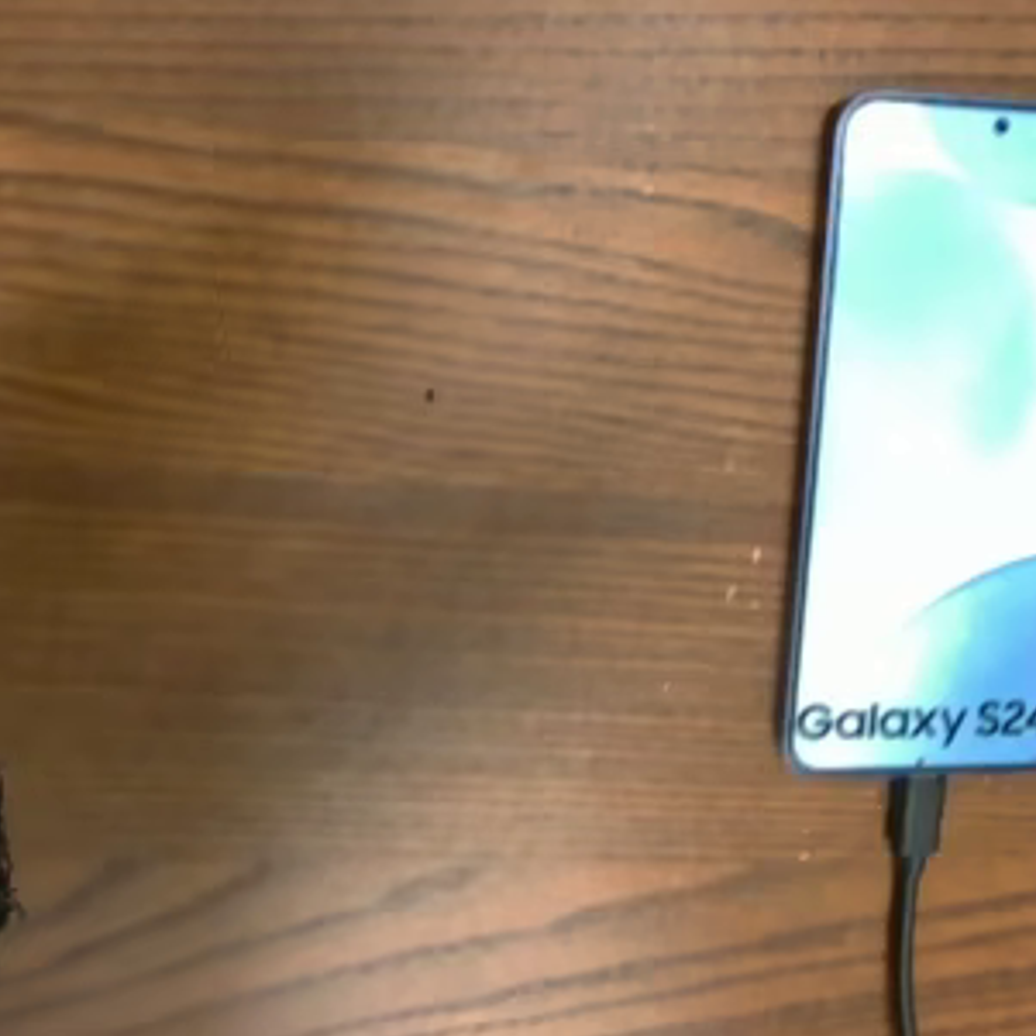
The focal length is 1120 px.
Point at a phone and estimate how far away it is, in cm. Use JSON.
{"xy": [992, 191], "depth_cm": 24.7}
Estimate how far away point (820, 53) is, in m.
0.24
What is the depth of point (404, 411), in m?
0.24
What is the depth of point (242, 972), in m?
0.26
